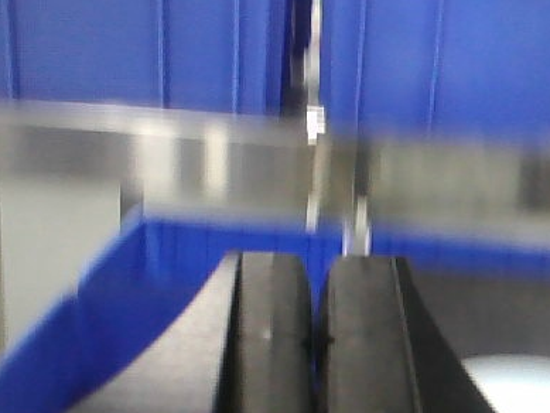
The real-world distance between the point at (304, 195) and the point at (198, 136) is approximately 10.1 cm.
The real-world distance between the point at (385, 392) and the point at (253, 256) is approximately 3.9 cm.
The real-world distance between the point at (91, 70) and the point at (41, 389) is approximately 44.3 cm.
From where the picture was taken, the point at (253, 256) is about 11.8 cm away.
